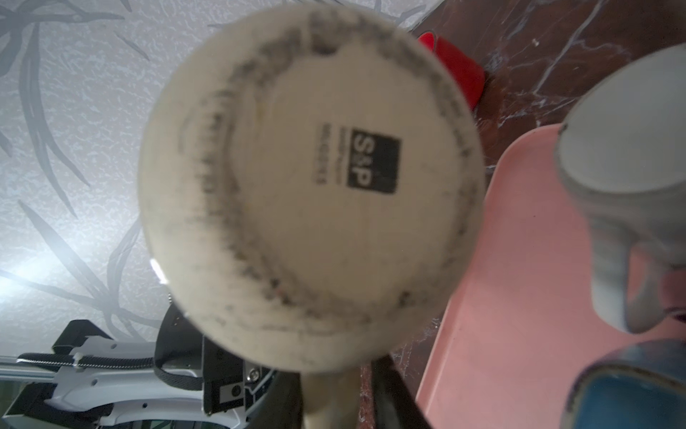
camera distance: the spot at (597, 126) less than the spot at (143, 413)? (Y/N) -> Y.
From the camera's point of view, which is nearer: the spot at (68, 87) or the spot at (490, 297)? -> The spot at (490, 297).
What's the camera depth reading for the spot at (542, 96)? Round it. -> 0.23 m.
